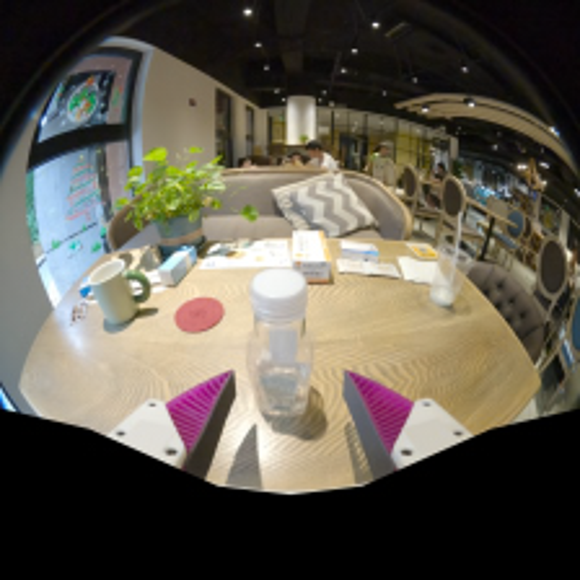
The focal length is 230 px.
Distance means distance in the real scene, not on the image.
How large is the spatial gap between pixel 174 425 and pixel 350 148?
657.6 centimetres

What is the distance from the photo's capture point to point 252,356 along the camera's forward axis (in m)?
0.183

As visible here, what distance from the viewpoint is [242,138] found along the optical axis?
12.895 ft

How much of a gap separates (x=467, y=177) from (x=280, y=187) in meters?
6.252

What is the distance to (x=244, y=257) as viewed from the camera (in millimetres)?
535

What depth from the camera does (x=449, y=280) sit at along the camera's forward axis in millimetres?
358

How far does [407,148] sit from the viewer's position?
4880 millimetres

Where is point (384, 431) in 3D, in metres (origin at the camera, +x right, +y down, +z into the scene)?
(0.042, 0.063, 0.079)

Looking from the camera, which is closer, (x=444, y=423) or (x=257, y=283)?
(x=444, y=423)

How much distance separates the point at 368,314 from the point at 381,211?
107.9cm

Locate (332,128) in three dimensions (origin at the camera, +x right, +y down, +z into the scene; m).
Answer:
(1.132, -4.310, 4.849)

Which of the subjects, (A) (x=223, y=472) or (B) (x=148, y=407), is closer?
(B) (x=148, y=407)

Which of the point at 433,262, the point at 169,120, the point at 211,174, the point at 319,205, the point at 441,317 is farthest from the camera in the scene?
the point at 169,120

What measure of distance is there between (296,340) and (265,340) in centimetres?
2.4

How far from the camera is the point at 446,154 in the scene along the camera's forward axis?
4374 millimetres

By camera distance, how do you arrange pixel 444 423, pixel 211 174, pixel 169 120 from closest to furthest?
pixel 444 423 < pixel 211 174 < pixel 169 120

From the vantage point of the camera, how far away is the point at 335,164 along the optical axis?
245.8cm

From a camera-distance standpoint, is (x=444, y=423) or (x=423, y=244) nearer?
(x=444, y=423)

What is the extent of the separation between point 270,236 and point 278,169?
0.574 meters

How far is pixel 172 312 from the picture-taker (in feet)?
1.203

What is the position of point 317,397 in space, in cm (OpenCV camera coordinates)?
(3.2, 12.9, 24.7)

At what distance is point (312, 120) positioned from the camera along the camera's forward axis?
13.122ft

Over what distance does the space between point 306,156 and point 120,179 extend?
9.538 ft
